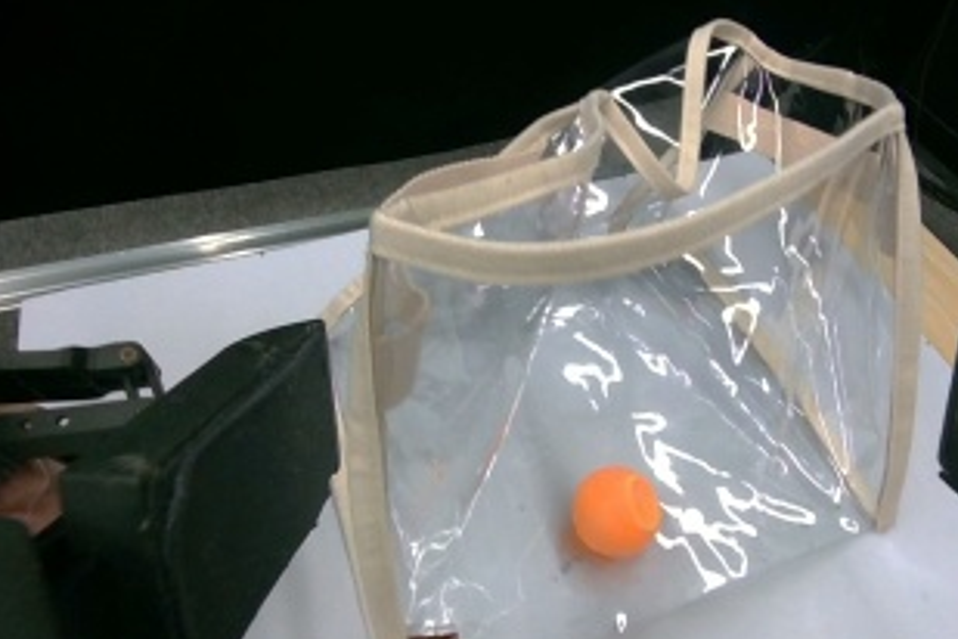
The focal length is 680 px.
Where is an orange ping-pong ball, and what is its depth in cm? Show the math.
Location: (618, 504)
Opposite edges: (616, 466), (616, 556)
Size in pixels = 556 - 466 = 90 px
Physical size ≈ 4.0 cm
Depth = focal length · physical size / size in pixels = 680 · 4.0 / 90 = 30.2 cm
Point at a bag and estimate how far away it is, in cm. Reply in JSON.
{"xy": [634, 299], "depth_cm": 42.4}
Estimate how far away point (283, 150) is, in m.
1.229
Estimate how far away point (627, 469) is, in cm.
32.5
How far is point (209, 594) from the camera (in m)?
0.060
